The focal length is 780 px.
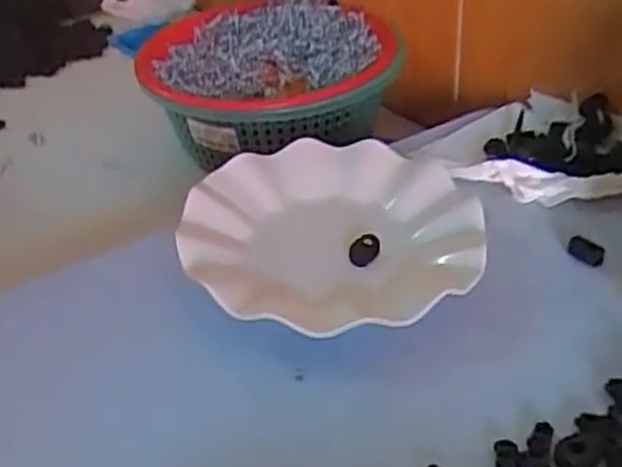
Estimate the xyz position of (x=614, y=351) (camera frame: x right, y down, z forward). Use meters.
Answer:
(0.159, 0.062, 0.412)

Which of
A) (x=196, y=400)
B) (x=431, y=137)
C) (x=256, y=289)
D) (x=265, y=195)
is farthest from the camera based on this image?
(x=431, y=137)

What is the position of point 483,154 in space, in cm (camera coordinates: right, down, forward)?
(12.4, -5.7, 56.0)

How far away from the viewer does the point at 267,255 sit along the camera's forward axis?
487 millimetres

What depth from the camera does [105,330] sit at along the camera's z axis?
429mm

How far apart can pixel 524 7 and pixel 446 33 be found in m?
0.184

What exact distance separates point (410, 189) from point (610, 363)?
0.551ft

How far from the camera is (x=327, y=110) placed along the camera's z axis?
0.627 metres

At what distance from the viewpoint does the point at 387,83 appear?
2.151 ft

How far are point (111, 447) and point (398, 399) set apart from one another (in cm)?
14.5

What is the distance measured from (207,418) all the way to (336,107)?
313mm

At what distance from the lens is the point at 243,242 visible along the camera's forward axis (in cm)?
49.6

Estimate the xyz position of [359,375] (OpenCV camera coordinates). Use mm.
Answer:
(25, 74, 407)

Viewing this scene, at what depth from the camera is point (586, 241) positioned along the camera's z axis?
471 mm

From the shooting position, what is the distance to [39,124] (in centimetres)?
82.7

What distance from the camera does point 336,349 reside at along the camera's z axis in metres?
0.410

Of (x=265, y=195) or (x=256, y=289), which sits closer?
(x=256, y=289)

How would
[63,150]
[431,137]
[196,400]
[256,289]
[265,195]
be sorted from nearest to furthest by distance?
[196,400] < [256,289] < [265,195] < [431,137] < [63,150]

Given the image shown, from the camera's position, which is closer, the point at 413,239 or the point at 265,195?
the point at 413,239

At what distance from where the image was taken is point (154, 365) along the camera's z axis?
41.5 cm

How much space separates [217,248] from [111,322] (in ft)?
0.279

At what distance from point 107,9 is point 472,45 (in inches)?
26.17
